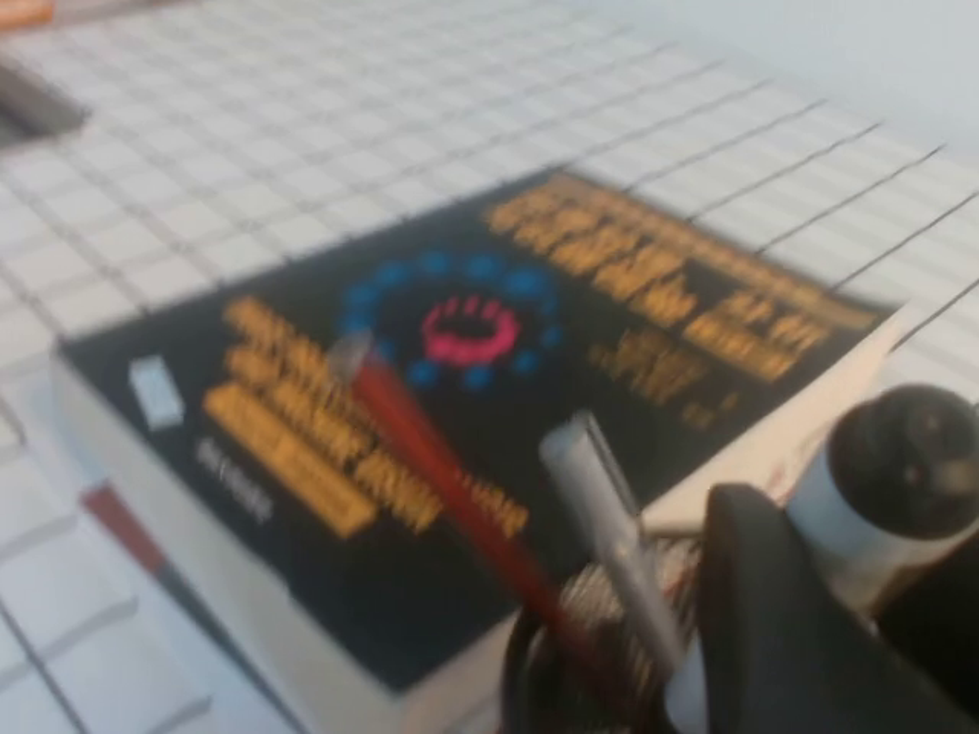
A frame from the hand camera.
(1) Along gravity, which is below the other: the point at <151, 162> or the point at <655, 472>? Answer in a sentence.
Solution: The point at <151, 162> is lower.
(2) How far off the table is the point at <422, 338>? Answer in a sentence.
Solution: It's 6.0 cm up.
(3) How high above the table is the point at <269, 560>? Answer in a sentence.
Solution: It's 5.8 cm up.
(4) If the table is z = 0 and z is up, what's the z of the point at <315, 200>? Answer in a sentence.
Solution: It's 0.0 cm up.
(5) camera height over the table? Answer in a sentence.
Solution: It's 25.8 cm up.
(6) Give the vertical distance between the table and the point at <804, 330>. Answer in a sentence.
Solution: Its height is 6.0 cm.
